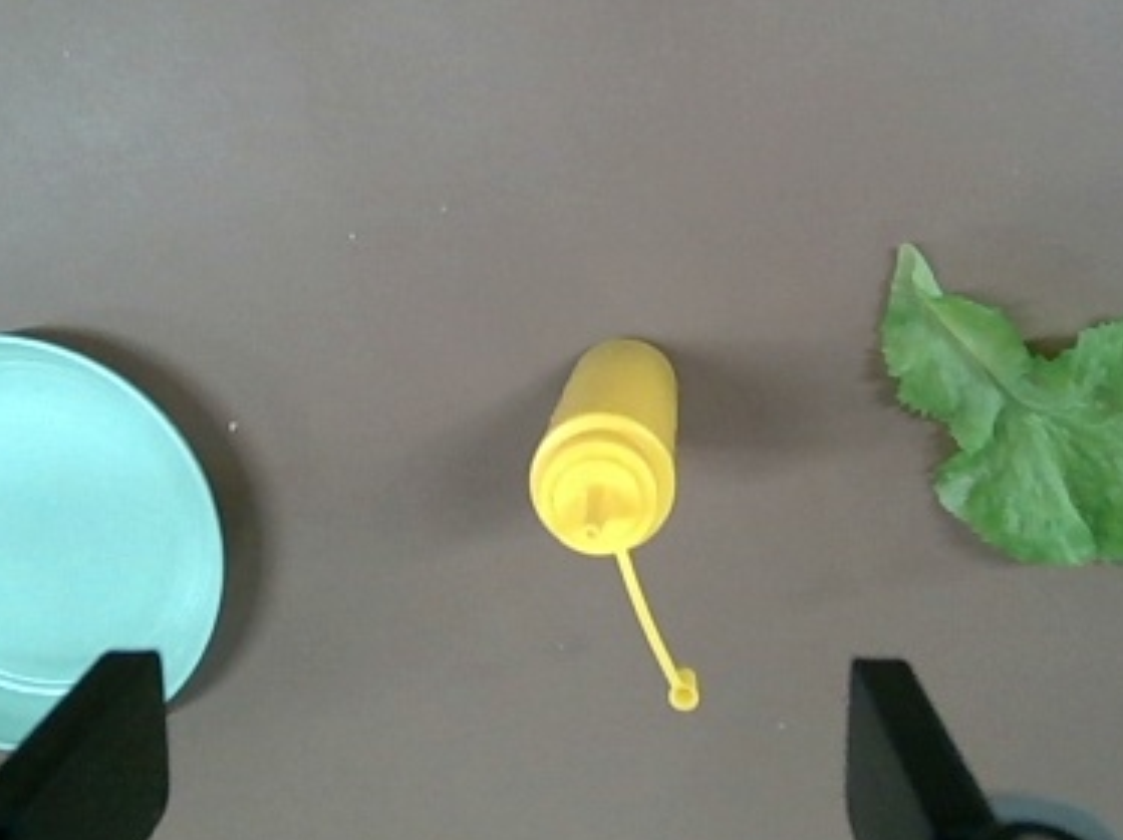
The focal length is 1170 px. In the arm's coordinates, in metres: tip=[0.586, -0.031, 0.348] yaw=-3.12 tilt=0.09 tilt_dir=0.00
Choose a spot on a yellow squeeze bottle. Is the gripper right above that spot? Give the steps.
Yellow squeeze bottle: at (603, 465)
Going straight down, the gripper lands at: (637, 306)
Offset right in the image ≈ -0.004 m
Offset up in the image ≈ -0.028 m
Image right, in the arm's axes = (cos(yaw), sin(yaw)) = (cos(-3.12), sin(-3.12)) = (-1.000, -0.022)
Image up, in the arm's axes = (-sin(yaw), cos(yaw)) = (0.022, -1.000)
Move = offset right × image right + offset up × image up = -0.004 × (-1.000, -0.022) + (-0.028) × (0.022, -1.000) = (0.003, 0.028) m
Goal = tip + move = (0.586, -0.031) + (0.003, 0.028) = (0.589, -0.003) m
Distance to move = √(0.003² + 0.028²) = 0.028 m
Lined up (within 0.02 m)? 0.028 ≥ 0.02, so no
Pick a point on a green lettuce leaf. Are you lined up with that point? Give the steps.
Green lettuce leaf: at (1085, 450)
Going straight down, the gripper lands at: (637, 306)
Offset right in the image ≈ 0.191 m
Offset up in the image ≈ -0.061 m
Image right, in the arm's axes = (cos(yaw), sin(yaw)) = (cos(-3.12), sin(-3.12)) = (-1.000, -0.022)
Image up, in the arm's axes = (-sin(yaw), cos(yaw)) = (0.022, -1.000)
Move = offset right × image right + offset up × image up = 0.191 × (-1.000, -0.022) + (-0.061) × (0.022, -1.000) = (-0.192, 0.057) m
Goal = tip + move = (0.586, -0.031) + (-0.192, 0.057) = (0.394, 0.026) m
Distance to move = √((-0.192)² + 0.057²) = 0.200 m
Lined up (within 0.02 m)? 0.200 ≥ 0.02, so no
